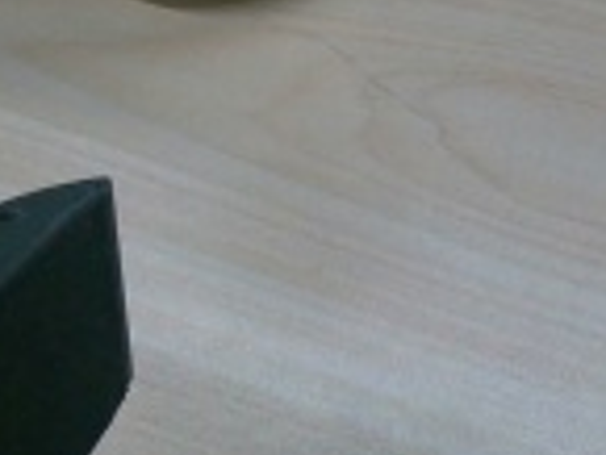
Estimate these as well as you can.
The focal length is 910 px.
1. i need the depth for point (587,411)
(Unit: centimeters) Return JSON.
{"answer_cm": 17.0}
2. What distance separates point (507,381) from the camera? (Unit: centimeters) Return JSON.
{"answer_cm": 17.7}
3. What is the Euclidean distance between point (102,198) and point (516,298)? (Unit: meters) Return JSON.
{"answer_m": 0.121}
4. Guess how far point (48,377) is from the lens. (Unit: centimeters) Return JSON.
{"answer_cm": 8.0}
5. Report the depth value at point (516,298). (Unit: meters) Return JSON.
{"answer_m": 0.189}
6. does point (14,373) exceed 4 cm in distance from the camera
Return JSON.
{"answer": true}
